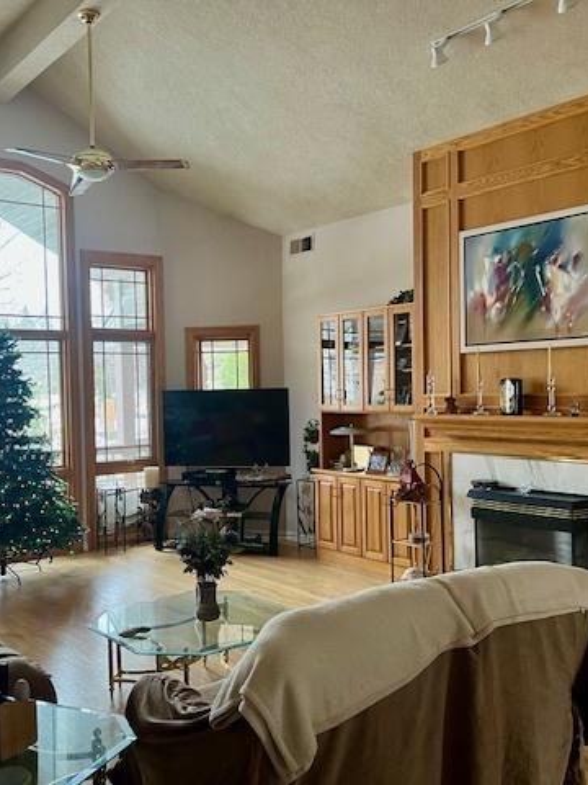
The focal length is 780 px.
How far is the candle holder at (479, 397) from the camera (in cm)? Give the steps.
Edge pixels: (479, 379), (484, 415)
Physical size ≈ 27.1 cm
Size in pixels = √((484 - 479)² + (415 - 379)²) = 36 px
Distance = focal length × physical size / size in pixels = 780 × 27.1 / 36 = 587.2 cm
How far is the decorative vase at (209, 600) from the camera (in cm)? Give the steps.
Edge pixels: (208, 580), (208, 622)
Physical size ≈ 21.9 cm
Size in pixels = 622 - 580 = 42 px
Distance = focal length × physical size / size in pixels = 780 × 21.9 / 42 = 406.7 cm
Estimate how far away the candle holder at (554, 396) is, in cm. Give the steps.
Edge pixels: (549, 378), (554, 416)
Physical size ≈ 25.8 cm
Size in pixels = √((554 - 549)² + (416 - 378)²) = 38 px
Distance = focal length × physical size / size in pixels = 780 × 25.8 / 38 = 529.6 cm
